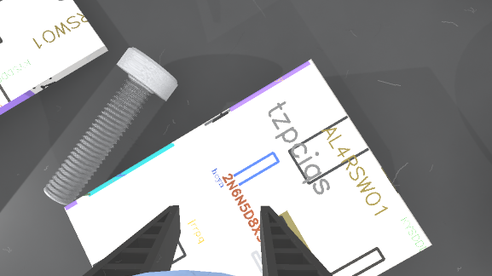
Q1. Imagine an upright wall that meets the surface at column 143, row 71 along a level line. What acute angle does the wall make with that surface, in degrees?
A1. 70°.

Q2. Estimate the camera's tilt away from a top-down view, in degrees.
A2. 12°.

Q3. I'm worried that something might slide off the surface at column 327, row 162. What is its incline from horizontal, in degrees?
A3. 0°.

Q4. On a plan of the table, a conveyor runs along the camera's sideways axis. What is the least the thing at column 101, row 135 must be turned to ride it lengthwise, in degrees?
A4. 54°.

